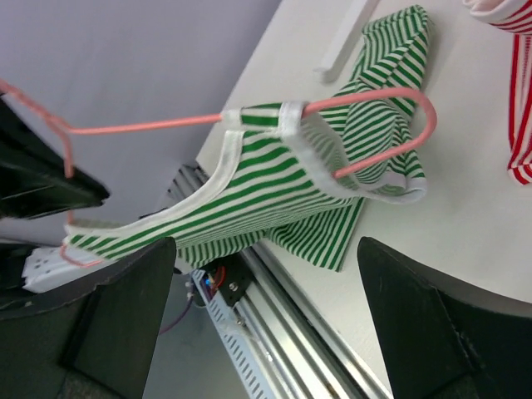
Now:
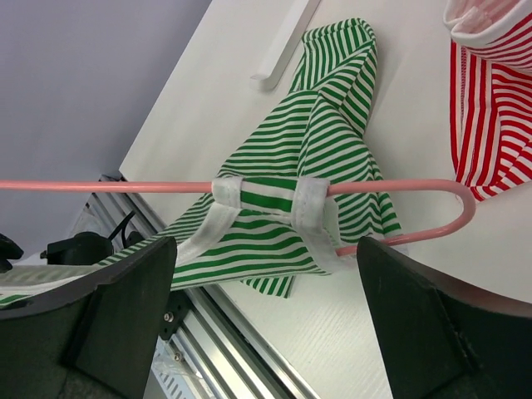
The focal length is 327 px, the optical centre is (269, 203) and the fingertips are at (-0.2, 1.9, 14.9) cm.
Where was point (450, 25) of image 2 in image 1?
[470, 5]
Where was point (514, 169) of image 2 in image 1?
out of view
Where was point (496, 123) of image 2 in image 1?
out of view
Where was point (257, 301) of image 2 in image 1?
[311, 275]
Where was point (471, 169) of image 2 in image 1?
[527, 148]
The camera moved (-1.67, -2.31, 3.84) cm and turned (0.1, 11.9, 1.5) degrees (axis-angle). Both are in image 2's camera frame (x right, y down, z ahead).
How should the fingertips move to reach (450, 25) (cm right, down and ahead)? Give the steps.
Same point in image 1: (470, 5)
Lens distortion: small
Corrected for the turn = (470, 5) rotated by (-0.1, -11.9, -1.5) degrees = (381, 20)
Parallax in x = 381 - 450 = -69 px
Pixels from centre = 381 - 269 = 112 px
Depth = (focal length · move right - pixels from centre · move ahead) / parallax = (327 · (-1.67) - 112 · 3.84) / (-69) = (-546.09 - 430.08) / (-69) = -976.17 / (-69) = 14.1 cm
Right of the camera ≈ 8.0 cm
Down from the camera ≈ -7.8 cm
From the fingertips = (right, down, depth) - fingertips = (8.0, -7.8, 14.1) - (-0.2, 1.9, 14.9) = (8.2, -9.7, -0.8) cm
Between the fingers? no
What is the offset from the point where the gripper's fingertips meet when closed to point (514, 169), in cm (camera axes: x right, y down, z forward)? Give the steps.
Same point in image 1: out of view, so can't triangulate
Estimated depth ≈ 25.9 cm
Right of the camera ≈ 19.7 cm
Down from the camera ≈ -2.7 cm
From the fingertips = (right, down, depth) - fingertips = (19.7, -2.7, 25.9) - (-0.2, 1.9, 14.9) = (19.9, -4.6, 11.0) cm
Between the fingers? no
